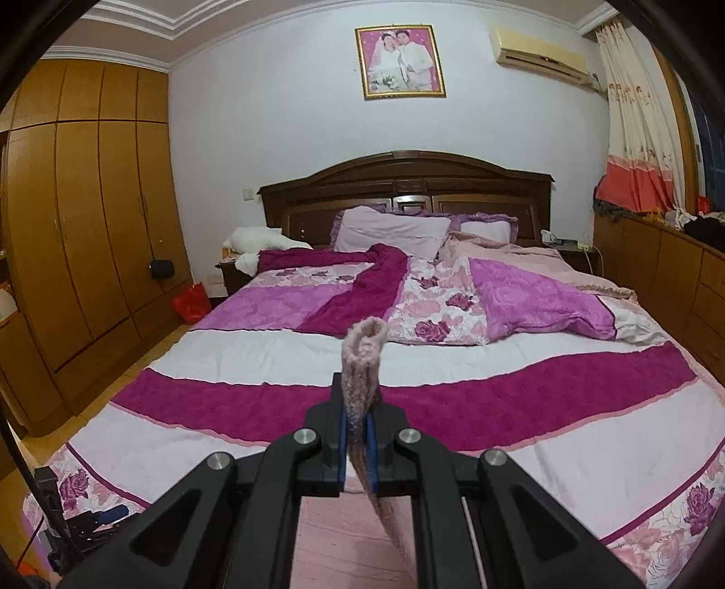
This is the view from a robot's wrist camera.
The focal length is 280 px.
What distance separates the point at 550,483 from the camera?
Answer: 0.263 m
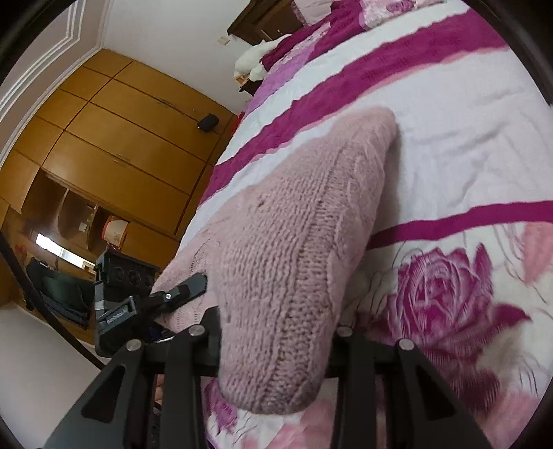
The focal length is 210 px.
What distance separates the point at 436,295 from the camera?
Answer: 0.090 m
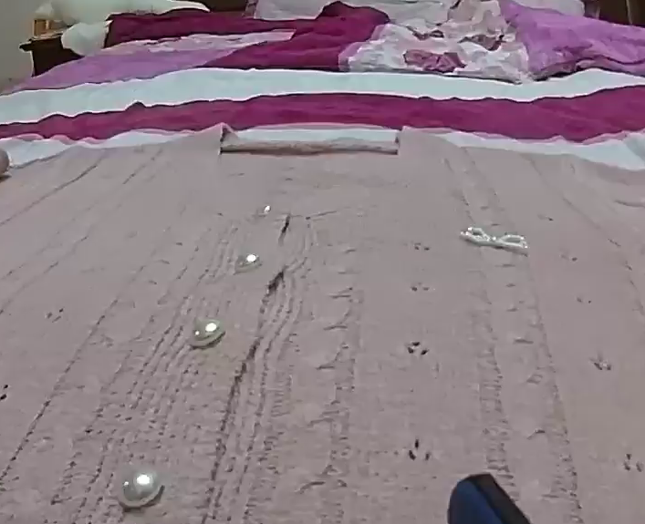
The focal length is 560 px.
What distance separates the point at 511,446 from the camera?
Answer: 0.158 m
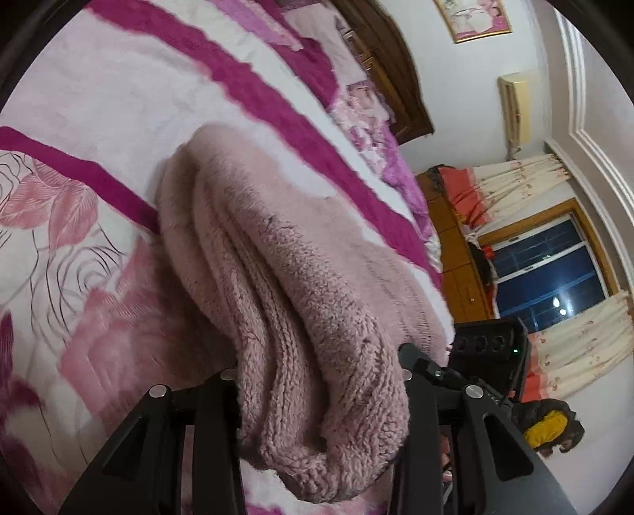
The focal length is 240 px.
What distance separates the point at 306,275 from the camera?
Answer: 0.079 m
